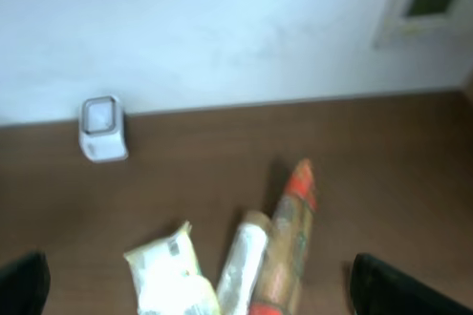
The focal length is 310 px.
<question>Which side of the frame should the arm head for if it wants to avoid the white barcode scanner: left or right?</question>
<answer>Right</answer>
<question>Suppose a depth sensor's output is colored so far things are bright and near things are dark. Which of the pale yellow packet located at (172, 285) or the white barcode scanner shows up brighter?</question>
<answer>The white barcode scanner</answer>
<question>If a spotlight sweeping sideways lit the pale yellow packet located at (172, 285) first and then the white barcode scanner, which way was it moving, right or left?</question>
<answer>Left</answer>
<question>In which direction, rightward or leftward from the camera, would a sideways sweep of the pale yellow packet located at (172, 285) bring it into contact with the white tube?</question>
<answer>Rightward</answer>
